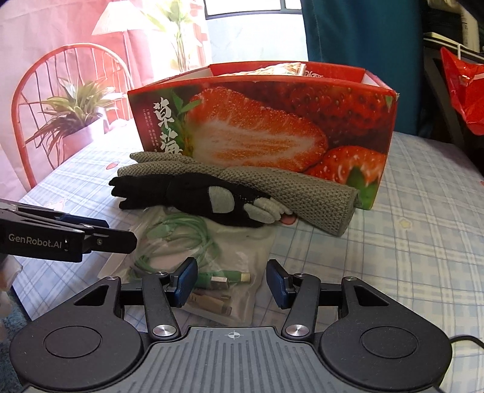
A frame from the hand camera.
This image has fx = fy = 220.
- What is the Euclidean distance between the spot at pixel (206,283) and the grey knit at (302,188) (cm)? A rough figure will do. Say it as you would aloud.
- Eleven centimetres
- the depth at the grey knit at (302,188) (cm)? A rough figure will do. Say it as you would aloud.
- Eighteen centimetres
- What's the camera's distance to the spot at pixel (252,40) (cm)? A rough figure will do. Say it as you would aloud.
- One hundred fifty-four centimetres
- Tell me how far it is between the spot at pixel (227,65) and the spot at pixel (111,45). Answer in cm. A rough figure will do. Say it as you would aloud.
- Forty-two centimetres
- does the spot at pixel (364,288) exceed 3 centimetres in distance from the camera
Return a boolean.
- True
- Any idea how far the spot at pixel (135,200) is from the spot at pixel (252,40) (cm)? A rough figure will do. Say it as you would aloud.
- One hundred ninety-seven centimetres
